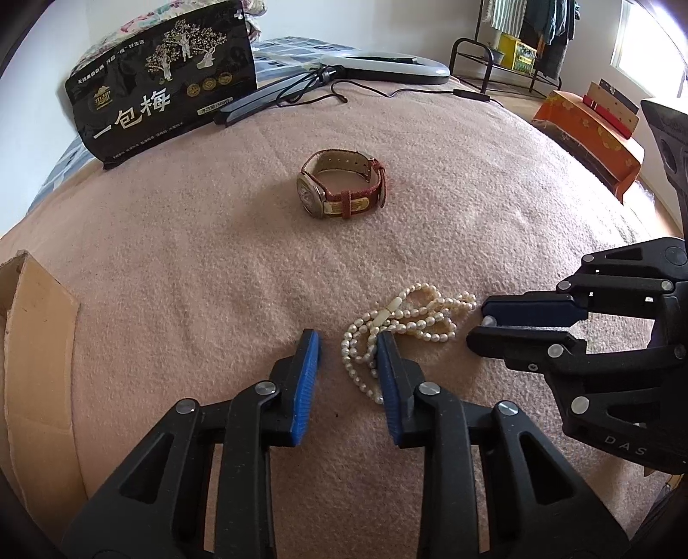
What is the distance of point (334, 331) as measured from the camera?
0.122 meters

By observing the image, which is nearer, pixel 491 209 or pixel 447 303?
pixel 447 303

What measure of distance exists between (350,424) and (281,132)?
251mm

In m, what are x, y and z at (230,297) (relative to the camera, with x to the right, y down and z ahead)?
(-0.061, 0.014, 0.131)

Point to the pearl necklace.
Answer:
(400, 327)

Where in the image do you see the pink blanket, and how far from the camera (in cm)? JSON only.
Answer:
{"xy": [430, 194], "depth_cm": 17.7}

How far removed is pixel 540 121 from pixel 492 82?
0.889 meters

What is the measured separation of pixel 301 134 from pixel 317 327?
19.0 cm

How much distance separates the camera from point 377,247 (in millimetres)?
151

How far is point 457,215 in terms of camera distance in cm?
16.7

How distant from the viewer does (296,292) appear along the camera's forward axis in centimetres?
13.4

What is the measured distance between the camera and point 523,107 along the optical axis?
135.1 centimetres

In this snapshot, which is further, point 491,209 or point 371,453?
point 491,209

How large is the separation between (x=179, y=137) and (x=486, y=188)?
0.334 meters

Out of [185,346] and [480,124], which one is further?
[480,124]

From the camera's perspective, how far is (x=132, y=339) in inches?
4.44

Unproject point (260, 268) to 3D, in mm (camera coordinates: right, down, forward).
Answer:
(-47, -1, 141)

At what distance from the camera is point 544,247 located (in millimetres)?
154

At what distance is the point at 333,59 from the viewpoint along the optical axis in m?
0.350
